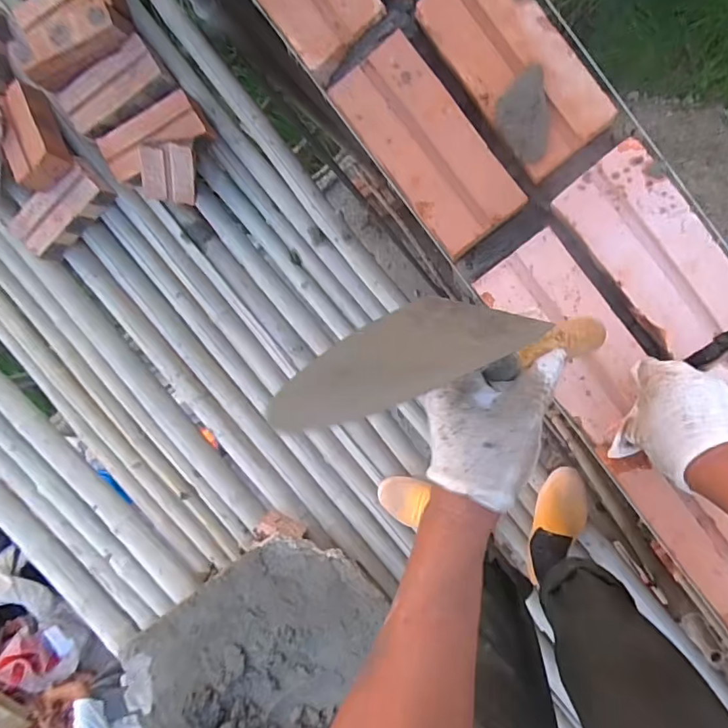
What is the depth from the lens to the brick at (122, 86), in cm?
95.5
